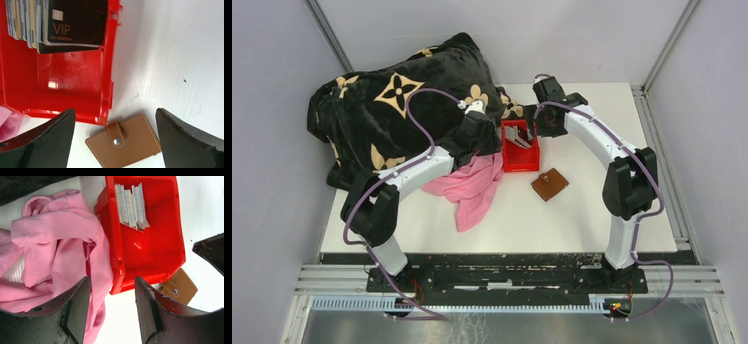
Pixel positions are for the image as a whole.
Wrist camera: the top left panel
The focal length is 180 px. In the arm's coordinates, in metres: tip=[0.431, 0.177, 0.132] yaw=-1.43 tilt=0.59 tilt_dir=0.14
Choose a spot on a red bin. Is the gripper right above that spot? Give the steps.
Red bin: pixel (65, 86)
Spot straight below the gripper: (116, 77)
Error right in the picture ≈ -0.076 m
Error up in the picture ≈ -0.013 m
Picture right, in the arm's axes = (cos(yaw), sin(yaw)) = (cos(-1.43), sin(-1.43)) = (0.140, -0.990)
Picture up, in the arm's axes = (-sin(yaw), cos(yaw)) = (0.990, 0.140)
Move = error right * picture right + error up * picture up = -0.076 * (0.140, -0.990) + (-0.013) * (0.990, 0.140) = (-0.024, 0.073) m
New position = tip + move = (0.431, 0.177) + (-0.024, 0.073) = (0.407, 0.250) m
Length of the move = sqrt((-0.024)^2 + 0.073^2) = 0.077 m
Lined up (within 0.02 m)? 0.077 >= 0.02, so no
